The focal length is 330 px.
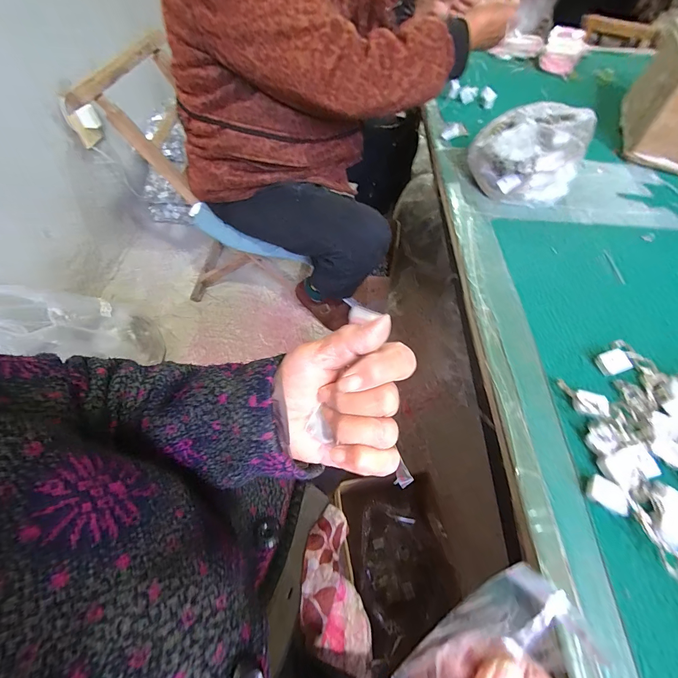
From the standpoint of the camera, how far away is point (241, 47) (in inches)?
19.41

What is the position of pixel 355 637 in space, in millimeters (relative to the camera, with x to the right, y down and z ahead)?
(21, 385, 431)

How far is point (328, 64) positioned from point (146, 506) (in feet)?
1.906

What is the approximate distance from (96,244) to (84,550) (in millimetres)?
1214

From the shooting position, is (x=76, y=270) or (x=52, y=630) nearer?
(x=52, y=630)

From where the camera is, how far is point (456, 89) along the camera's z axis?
0.690 metres

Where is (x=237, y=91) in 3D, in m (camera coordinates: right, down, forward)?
(-0.176, -0.427, 0.576)

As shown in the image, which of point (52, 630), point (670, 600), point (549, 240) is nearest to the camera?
point (52, 630)

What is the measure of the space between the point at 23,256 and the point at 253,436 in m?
1.087

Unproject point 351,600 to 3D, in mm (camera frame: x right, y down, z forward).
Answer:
(16, 348, 445)

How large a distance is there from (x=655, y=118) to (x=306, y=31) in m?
0.574

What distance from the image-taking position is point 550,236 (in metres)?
0.483

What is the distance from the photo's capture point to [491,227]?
49.2cm

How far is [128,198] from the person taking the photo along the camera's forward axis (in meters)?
1.239

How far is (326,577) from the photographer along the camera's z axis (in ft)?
1.320

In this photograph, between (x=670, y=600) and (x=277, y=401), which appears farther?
(x=670, y=600)

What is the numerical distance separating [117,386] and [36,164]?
3.366 feet

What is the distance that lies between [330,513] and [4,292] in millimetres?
745

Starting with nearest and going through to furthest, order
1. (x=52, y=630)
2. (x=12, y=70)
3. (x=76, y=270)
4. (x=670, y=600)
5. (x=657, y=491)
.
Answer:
(x=52, y=630)
(x=670, y=600)
(x=657, y=491)
(x=12, y=70)
(x=76, y=270)

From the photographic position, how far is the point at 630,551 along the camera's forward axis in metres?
0.272

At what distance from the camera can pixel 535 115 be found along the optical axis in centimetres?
50.3

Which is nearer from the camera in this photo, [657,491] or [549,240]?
[657,491]

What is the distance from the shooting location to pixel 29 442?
159mm
